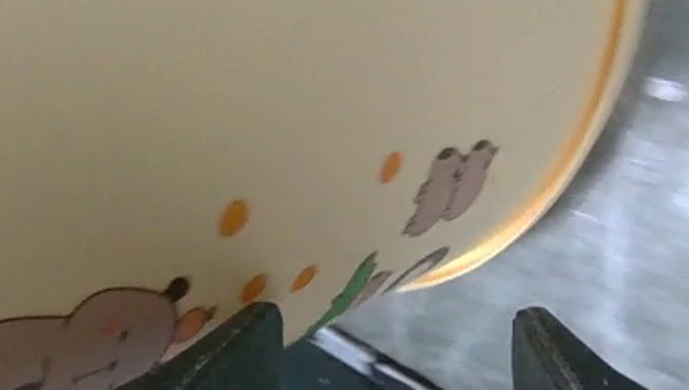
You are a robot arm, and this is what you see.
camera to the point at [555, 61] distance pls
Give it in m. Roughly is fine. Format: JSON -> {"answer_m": 0.18}
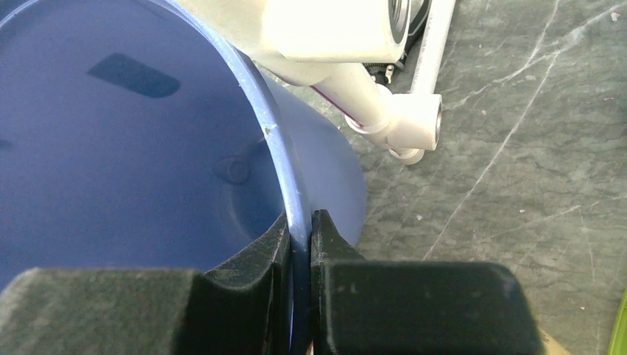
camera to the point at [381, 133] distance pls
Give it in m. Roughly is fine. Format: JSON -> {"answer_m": 0.21}
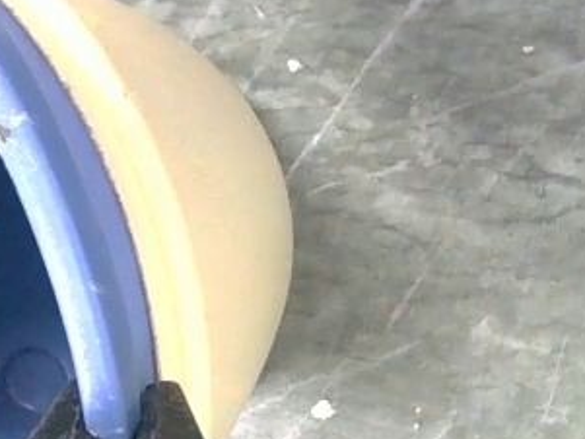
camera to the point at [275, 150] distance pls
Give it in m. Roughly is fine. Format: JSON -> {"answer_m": 0.40}
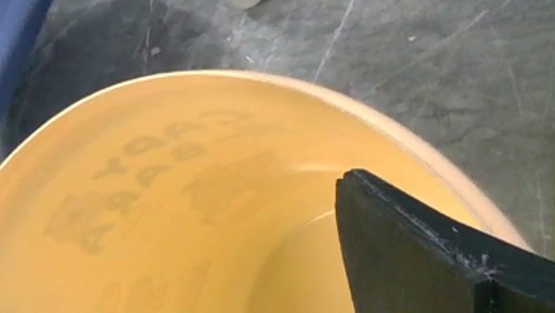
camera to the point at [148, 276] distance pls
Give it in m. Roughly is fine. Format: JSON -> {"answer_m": 0.33}
